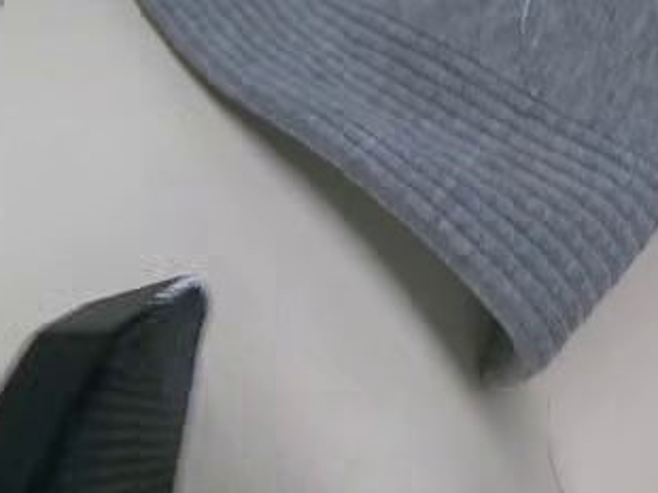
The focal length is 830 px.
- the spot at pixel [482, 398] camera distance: 155 millimetres
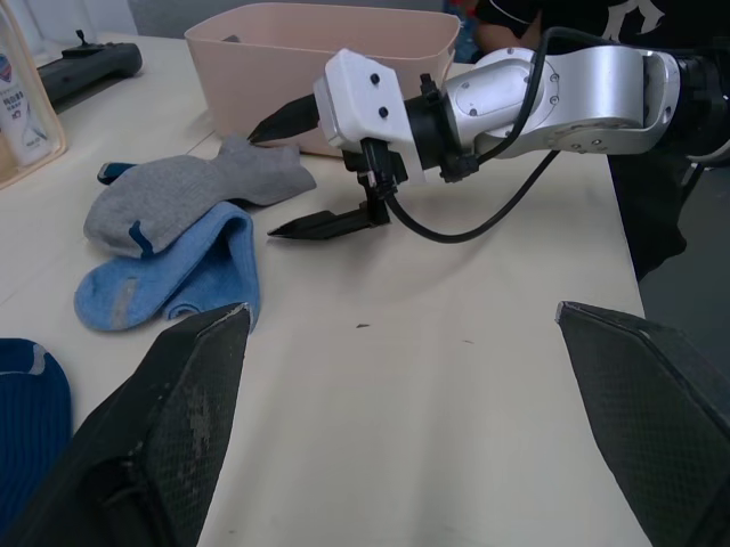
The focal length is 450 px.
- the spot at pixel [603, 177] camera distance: 399 millimetres
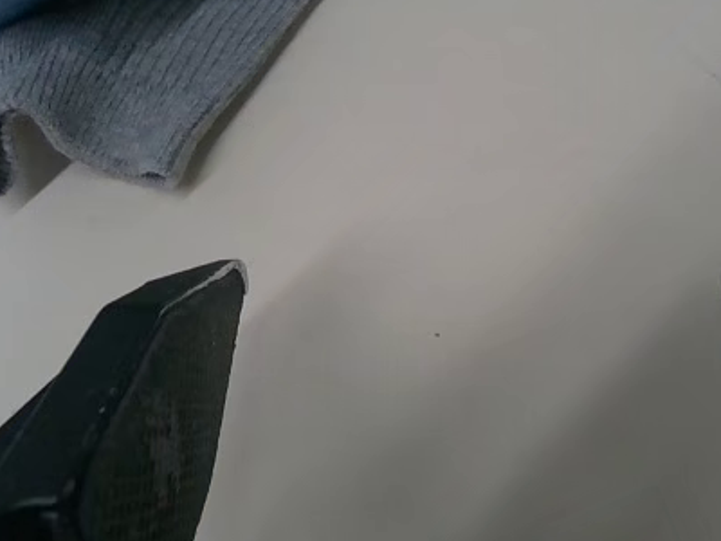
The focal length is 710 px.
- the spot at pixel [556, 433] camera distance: 102 millimetres
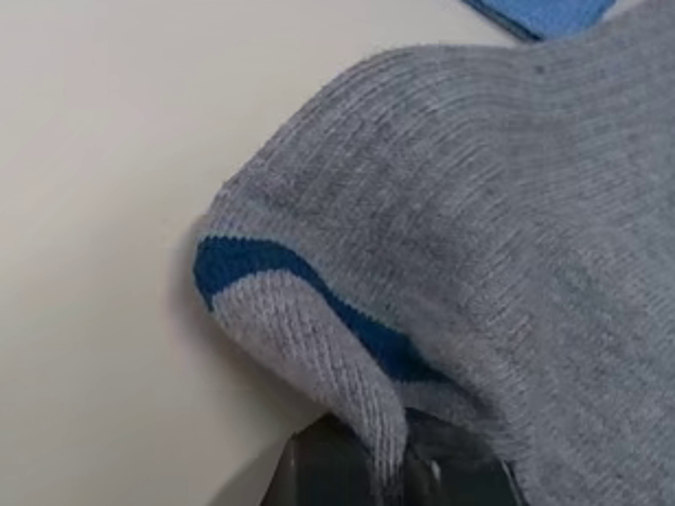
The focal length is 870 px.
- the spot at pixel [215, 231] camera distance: 102 millimetres
